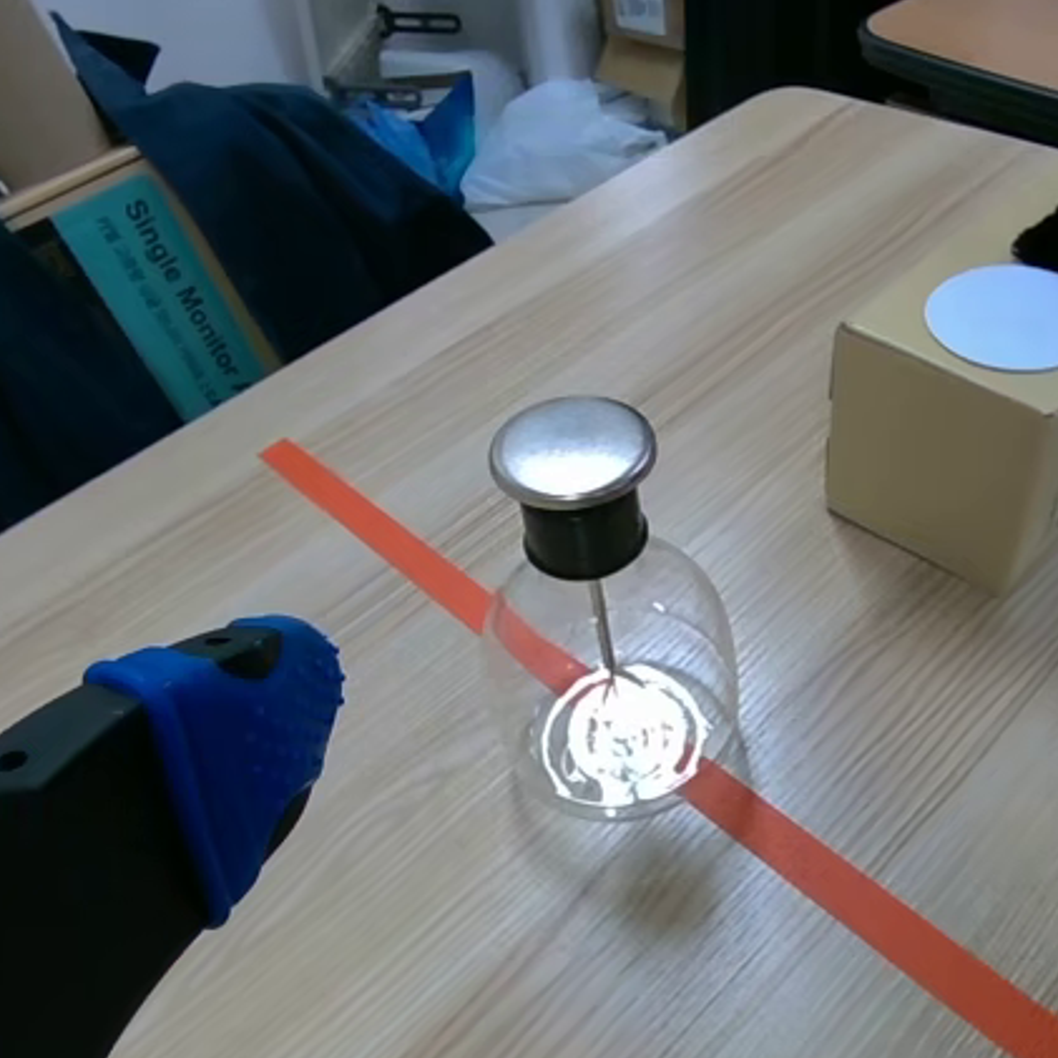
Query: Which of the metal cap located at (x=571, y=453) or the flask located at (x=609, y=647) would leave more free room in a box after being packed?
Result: the metal cap
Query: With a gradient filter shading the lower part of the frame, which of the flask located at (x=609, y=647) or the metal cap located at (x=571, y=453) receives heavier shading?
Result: the flask
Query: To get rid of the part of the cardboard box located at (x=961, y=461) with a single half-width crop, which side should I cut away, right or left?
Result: right
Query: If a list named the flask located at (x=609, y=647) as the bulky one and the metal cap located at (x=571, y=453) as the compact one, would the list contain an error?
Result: no
